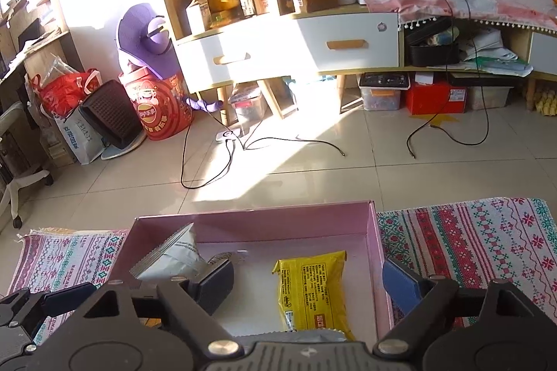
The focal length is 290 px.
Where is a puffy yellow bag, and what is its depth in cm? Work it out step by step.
Location: (311, 297)
Edge pixels: (278, 301), (343, 295)
Size in pixels = sqrt((343 - 278)^2 + (301 - 295)^2) = 65 px
Actual size: about 4.9 cm
Depth = focal length * actual size / size in pixels = 290 * 4.9 / 65 = 21.9 cm
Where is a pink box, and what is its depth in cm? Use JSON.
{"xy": [272, 234], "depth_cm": 28.0}
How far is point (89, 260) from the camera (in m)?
0.295
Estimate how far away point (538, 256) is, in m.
0.219
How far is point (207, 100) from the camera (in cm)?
109.3
